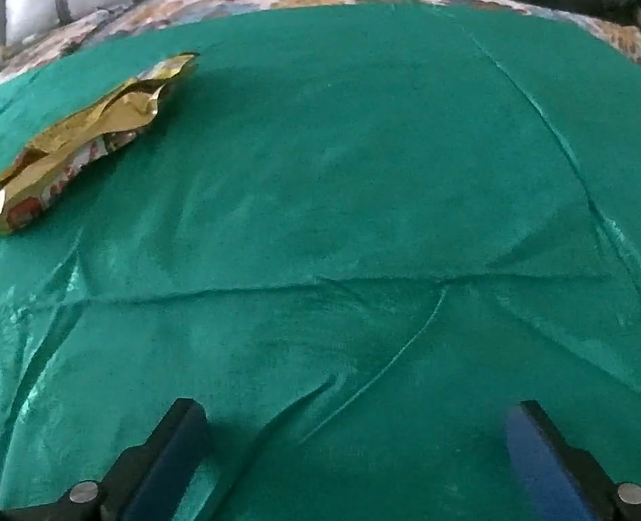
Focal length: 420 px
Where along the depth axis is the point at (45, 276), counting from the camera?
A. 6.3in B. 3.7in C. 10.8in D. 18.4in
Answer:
A
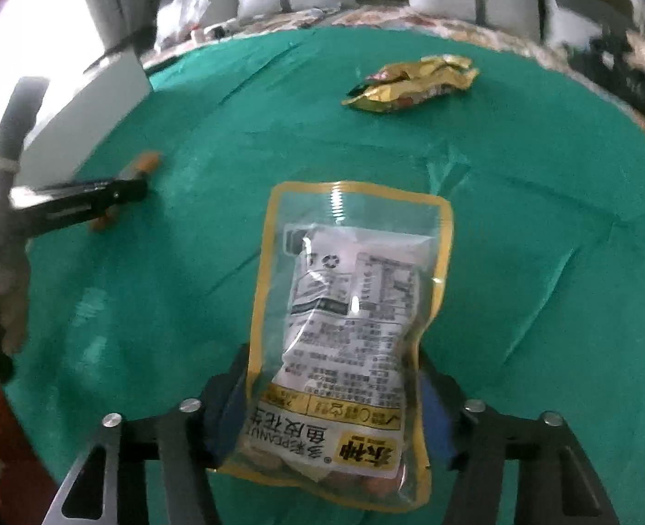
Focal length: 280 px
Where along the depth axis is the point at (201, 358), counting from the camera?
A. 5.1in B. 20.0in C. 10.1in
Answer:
A
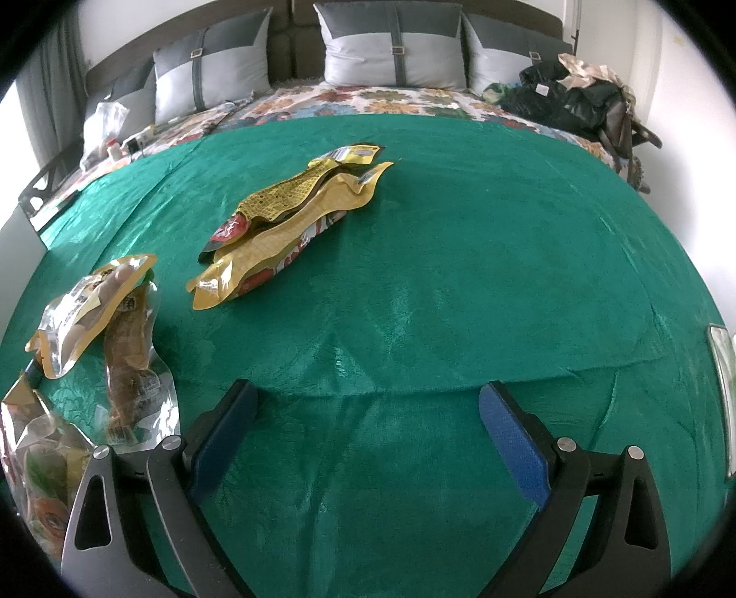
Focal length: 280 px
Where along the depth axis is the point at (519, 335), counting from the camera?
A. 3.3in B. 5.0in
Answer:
B
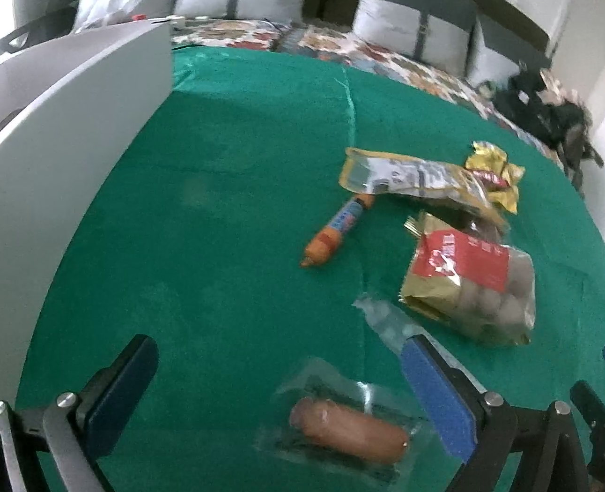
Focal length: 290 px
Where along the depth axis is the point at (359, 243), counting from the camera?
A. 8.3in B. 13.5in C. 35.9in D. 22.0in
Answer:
A
